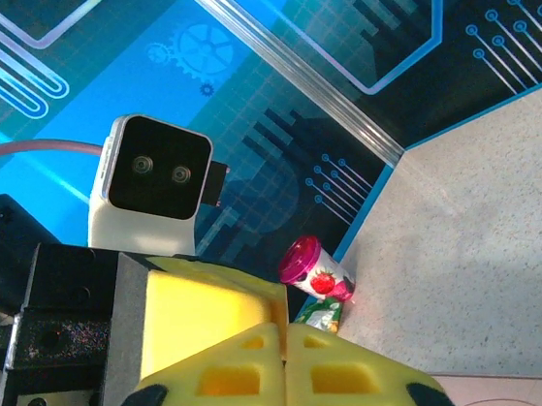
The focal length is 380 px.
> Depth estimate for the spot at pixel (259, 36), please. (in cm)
Depth: 84.9 centimetres.
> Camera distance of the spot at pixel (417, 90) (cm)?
It's 75.0 centimetres away.
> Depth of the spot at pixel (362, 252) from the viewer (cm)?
Estimated at 69.9 centimetres.
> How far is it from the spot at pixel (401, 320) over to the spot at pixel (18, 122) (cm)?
Close to 71.5 centimetres.
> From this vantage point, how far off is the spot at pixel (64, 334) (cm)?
About 13.9 centimetres.
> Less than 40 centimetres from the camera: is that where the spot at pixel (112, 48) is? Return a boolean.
false
